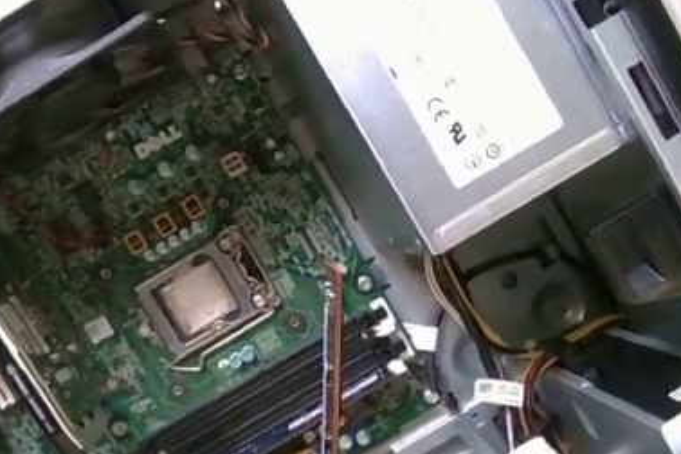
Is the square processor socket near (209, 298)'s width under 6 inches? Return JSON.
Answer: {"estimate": true}
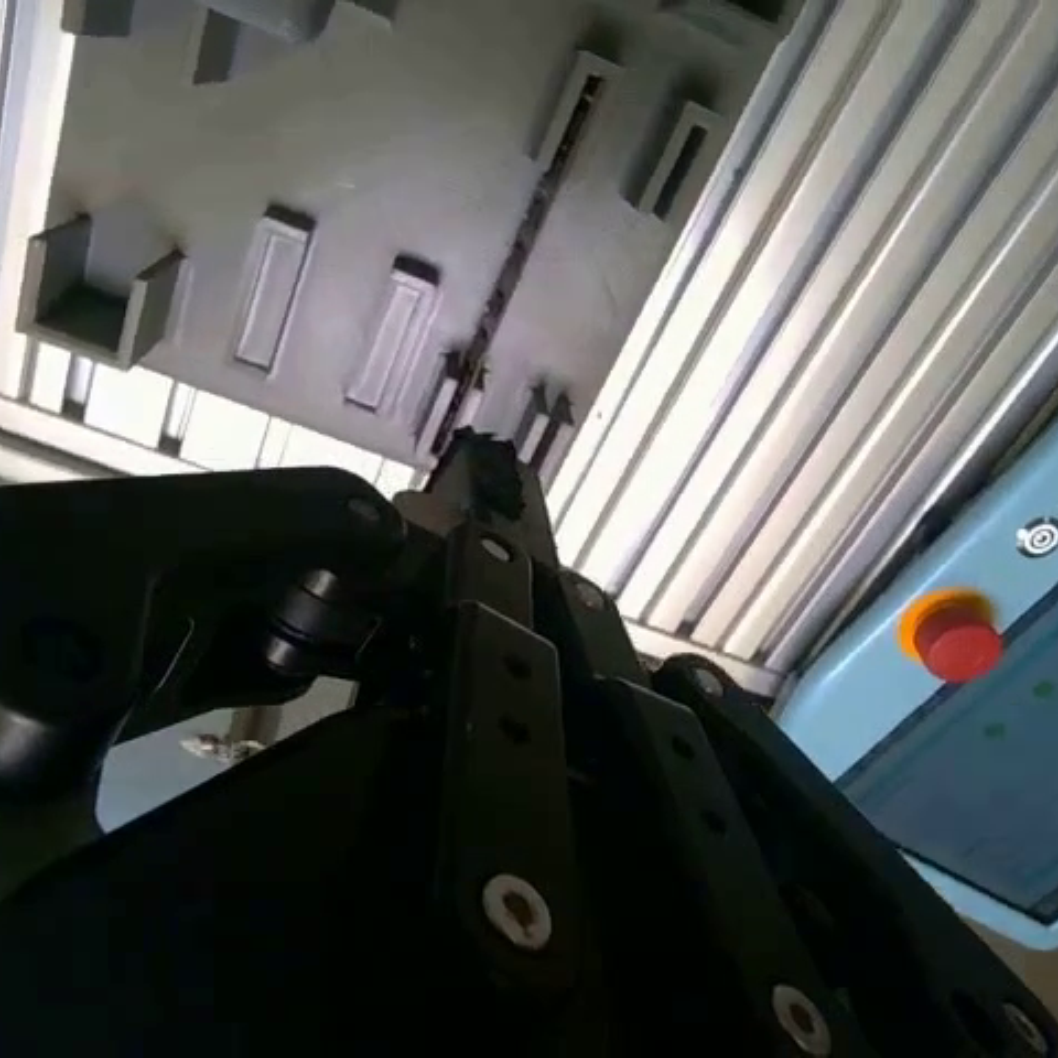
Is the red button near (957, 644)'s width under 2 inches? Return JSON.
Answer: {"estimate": true}
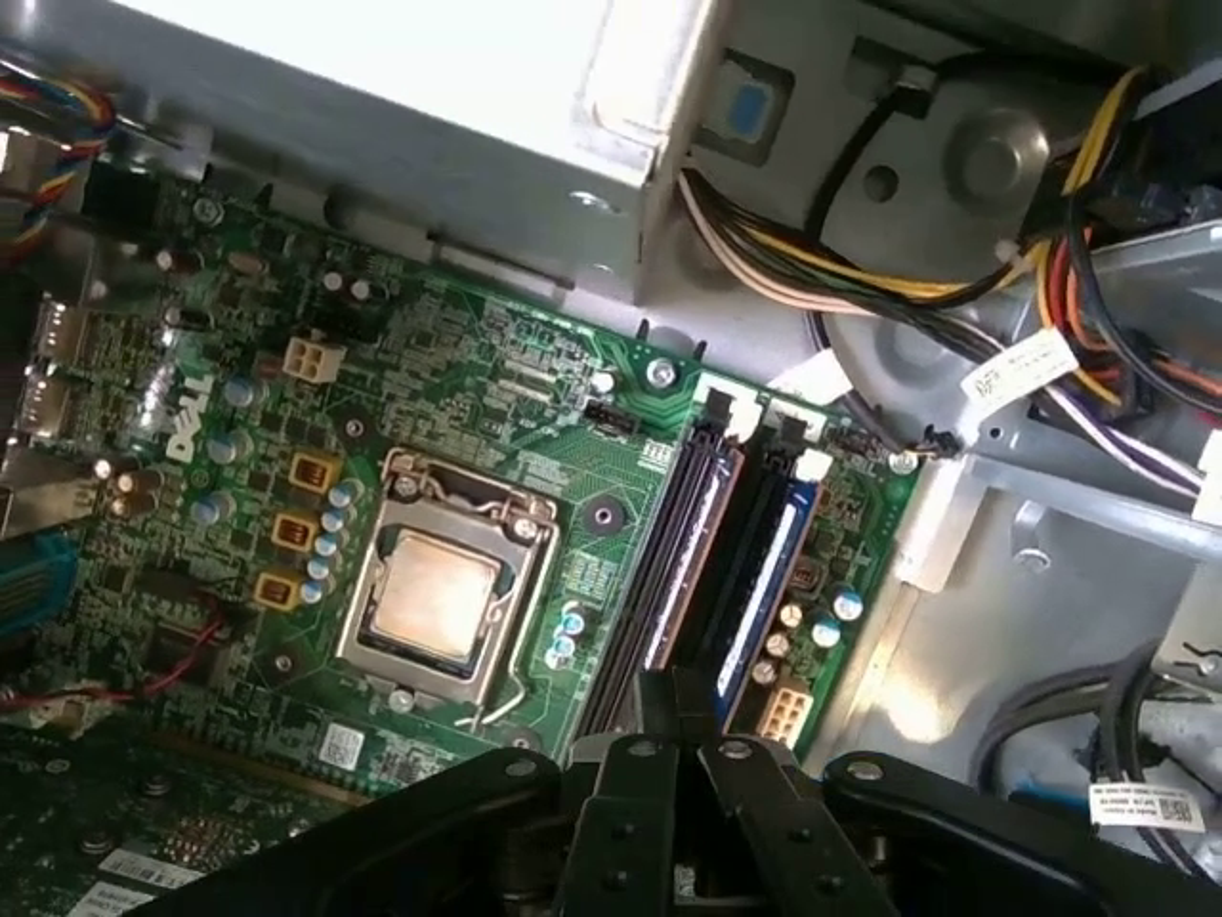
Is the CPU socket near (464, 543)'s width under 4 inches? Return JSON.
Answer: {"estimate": true}
